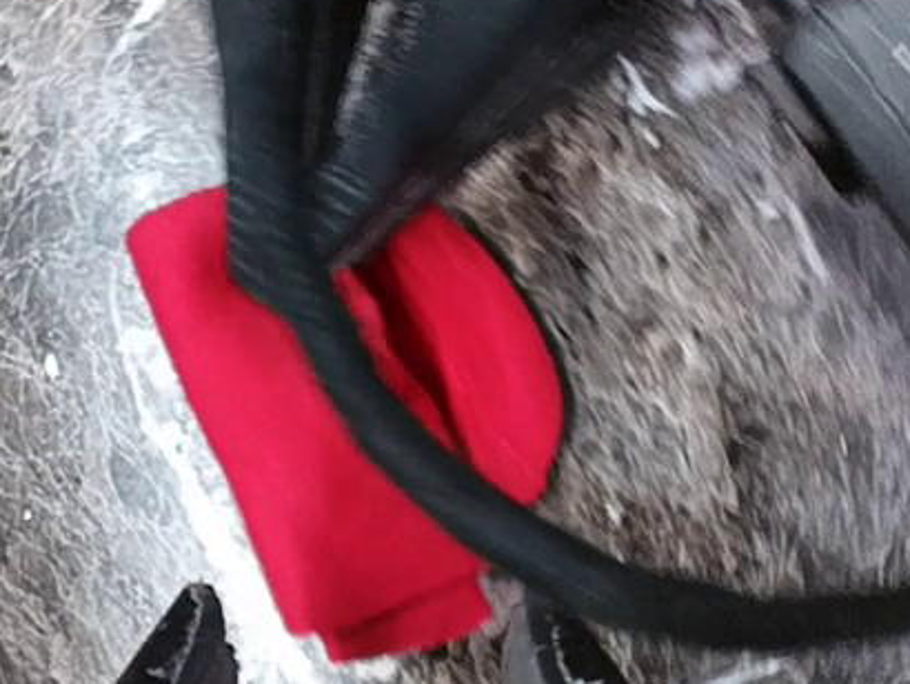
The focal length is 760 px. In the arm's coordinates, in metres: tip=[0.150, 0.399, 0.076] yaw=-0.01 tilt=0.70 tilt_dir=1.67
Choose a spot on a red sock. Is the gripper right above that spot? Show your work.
Red sock: at (369, 578)
Spot straight below the gripper: (398, 567)
Error right in the picture ≈ -0.005 m
Error up in the picture ≈ -0.001 m
Picture right, in the arm's axes = (cos(yaw), sin(yaw)) = (cos(-0.01), sin(-0.01)) = (1.000, -0.010)
Picture up, in the arm's axes = (-sin(yaw), cos(yaw)) = (0.010, 1.000)
Move = error right × picture right + error up × picture up = -0.005 × (1.000, -0.010) + (-0.001) × (0.010, 1.000) = (-0.005, -0.001) m
Target = tip + move = (0.150, 0.399) + (-0.005, -0.001) = (0.145, 0.398) m
Distance to move = √((-0.005)² + (-0.001)²) = 0.005 m
Lined up (within 0.02 m)? 0.005 < 0.02, so yes
